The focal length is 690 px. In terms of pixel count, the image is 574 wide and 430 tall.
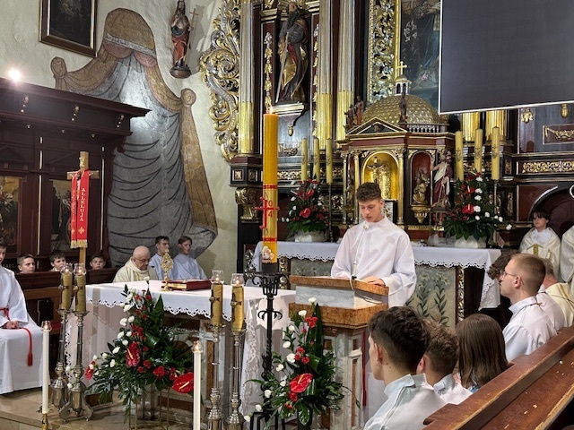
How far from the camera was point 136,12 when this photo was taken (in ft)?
35.5

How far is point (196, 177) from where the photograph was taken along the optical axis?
456 inches

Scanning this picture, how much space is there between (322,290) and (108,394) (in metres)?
1.95

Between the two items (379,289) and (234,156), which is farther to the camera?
(234,156)

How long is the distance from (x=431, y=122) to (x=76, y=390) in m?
5.88

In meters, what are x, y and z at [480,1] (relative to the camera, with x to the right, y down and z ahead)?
(0.95, -1.06, 3.42)

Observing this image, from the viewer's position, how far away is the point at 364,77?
1066cm

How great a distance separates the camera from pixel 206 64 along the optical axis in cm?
1173

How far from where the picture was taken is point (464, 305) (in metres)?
8.34

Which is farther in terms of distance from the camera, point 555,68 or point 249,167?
point 249,167

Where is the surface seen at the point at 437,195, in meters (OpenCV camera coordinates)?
(1.95, -0.25, 8.97)

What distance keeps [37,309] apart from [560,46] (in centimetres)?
687

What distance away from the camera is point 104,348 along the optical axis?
6137mm

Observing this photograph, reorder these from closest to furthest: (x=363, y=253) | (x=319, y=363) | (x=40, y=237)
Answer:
(x=319, y=363), (x=363, y=253), (x=40, y=237)

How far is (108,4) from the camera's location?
1024 centimetres

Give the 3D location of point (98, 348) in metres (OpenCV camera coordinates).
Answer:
(-1.66, 1.18, 6.10)

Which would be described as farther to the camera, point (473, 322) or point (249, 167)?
point (249, 167)

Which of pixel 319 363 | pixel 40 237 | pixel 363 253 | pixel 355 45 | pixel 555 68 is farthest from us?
pixel 355 45

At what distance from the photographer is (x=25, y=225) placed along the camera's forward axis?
8.75m

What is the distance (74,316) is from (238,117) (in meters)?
6.34

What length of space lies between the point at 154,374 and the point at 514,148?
621 cm

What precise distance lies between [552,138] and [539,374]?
277 inches

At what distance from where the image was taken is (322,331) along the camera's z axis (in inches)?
182
